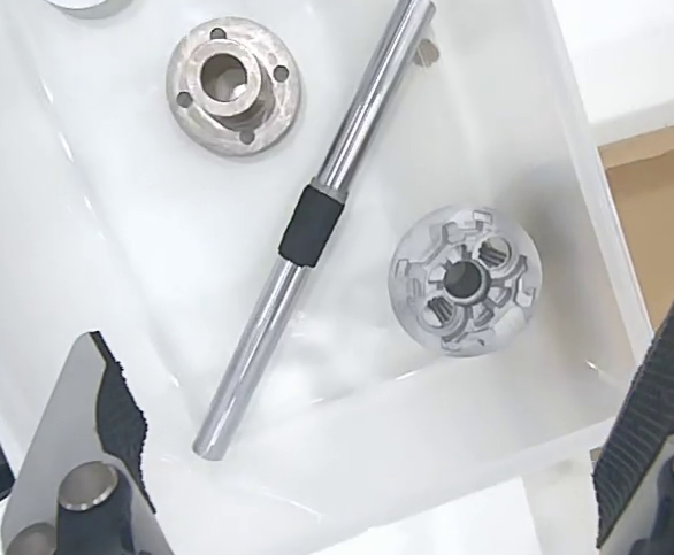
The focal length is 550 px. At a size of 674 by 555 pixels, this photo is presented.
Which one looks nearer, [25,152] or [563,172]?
[563,172]

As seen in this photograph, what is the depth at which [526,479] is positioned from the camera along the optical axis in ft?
0.92

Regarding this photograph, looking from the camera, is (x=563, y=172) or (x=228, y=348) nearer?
(x=563, y=172)

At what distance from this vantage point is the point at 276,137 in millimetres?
250

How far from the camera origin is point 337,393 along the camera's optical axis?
0.27 metres

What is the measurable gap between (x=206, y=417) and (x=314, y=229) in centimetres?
10.5

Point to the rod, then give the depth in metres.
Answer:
[334,176], 0.252 metres

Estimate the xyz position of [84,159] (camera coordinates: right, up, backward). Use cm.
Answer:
(-11.3, 5.2, -26.1)

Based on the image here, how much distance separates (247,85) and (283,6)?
0.04 metres

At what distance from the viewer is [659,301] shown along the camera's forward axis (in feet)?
0.86

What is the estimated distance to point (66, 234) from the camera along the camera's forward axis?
261mm

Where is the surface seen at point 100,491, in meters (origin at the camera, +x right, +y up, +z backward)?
(-0.034, -0.031, -0.085)

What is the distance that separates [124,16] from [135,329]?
14.0 cm

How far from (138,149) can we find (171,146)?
1.5cm

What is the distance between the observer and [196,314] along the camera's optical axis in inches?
10.69

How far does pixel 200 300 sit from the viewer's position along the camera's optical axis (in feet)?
0.89

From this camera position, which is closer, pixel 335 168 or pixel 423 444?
pixel 423 444

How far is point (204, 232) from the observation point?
266mm
